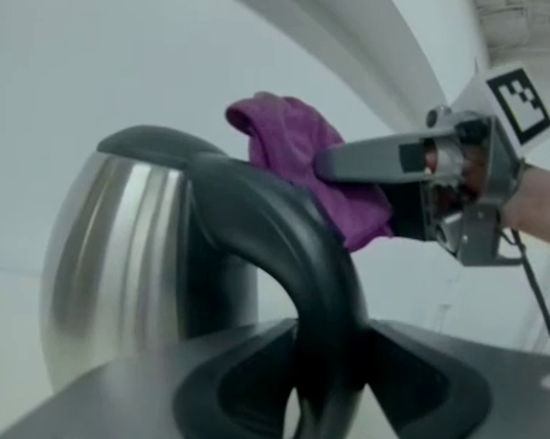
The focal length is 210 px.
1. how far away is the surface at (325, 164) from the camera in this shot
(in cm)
About 12.3 centimetres
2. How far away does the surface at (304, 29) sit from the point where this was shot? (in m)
About 0.341 metres
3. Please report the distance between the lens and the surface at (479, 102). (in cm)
About 8.6 centimetres
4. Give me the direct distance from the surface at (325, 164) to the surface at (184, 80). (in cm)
About 28.3 centimetres
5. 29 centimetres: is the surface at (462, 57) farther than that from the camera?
Yes
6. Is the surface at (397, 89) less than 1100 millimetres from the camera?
Yes
